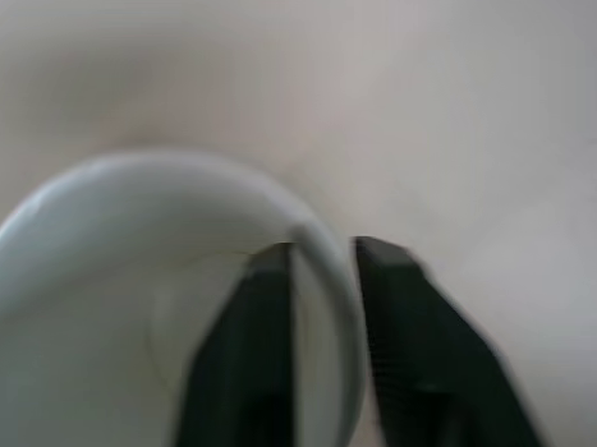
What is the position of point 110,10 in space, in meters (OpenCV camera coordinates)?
(-0.073, -0.083, 0.186)

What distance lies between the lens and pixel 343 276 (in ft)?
0.292

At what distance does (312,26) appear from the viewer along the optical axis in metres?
0.186

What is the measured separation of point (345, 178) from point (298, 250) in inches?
3.75

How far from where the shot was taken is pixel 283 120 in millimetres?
185

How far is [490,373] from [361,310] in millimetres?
25

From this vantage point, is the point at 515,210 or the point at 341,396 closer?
the point at 341,396

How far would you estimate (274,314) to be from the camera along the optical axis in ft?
0.237

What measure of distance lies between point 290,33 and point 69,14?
0.286 ft

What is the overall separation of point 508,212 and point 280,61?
9.8cm

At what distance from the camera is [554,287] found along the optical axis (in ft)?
0.585

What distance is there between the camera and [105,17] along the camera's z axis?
18.6 cm

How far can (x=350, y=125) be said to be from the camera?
18.4cm

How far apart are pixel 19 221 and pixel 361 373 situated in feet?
0.219

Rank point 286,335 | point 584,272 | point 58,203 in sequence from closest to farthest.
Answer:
1. point 286,335
2. point 58,203
3. point 584,272

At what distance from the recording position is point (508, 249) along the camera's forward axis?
0.180 m

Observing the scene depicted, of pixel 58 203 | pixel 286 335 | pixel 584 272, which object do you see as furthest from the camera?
pixel 584 272

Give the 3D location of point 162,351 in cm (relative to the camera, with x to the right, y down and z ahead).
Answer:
(-4.1, 3.9, 15.1)

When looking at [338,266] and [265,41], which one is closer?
[338,266]

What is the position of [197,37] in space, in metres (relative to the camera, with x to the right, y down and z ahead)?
(-0.038, -0.071, 0.186)

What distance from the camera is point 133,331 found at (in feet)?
0.460

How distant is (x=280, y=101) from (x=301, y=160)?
0.023 metres
